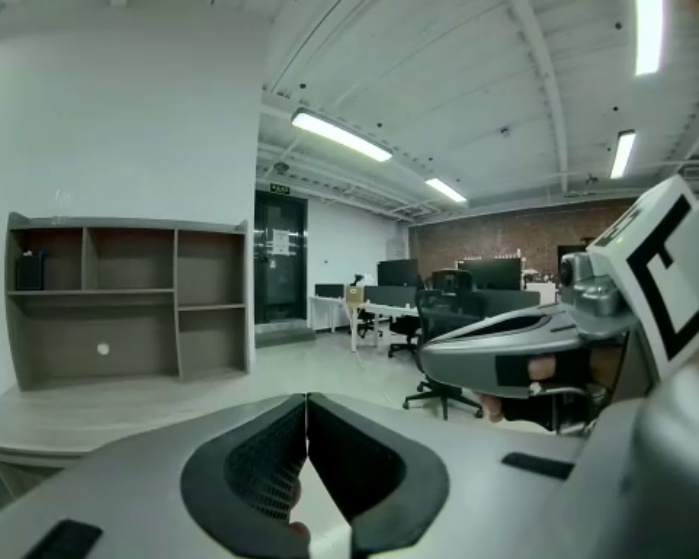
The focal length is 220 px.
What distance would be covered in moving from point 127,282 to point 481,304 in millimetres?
1864

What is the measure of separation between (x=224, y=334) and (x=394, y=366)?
231.6 centimetres

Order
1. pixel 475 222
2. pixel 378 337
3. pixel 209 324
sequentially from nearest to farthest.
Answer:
pixel 209 324, pixel 378 337, pixel 475 222

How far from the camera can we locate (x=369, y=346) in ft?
11.461

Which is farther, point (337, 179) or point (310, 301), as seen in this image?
point (310, 301)

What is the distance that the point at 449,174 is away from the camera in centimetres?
363.5

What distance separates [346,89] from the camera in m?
1.735

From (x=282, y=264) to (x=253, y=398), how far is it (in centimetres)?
348.8

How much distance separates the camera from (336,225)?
177.03 inches

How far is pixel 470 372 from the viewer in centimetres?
12.1

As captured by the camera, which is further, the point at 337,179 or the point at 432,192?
the point at 432,192

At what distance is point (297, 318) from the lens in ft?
13.262

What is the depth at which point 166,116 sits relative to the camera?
602mm

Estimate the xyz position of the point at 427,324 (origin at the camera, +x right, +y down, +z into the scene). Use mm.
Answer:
(591, 330, 1625)

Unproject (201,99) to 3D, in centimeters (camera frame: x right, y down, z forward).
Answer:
(-62.4, -84.4, 69.7)

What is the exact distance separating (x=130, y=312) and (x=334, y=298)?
3082 mm

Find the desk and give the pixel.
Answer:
(74, 420)

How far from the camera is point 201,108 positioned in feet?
2.304
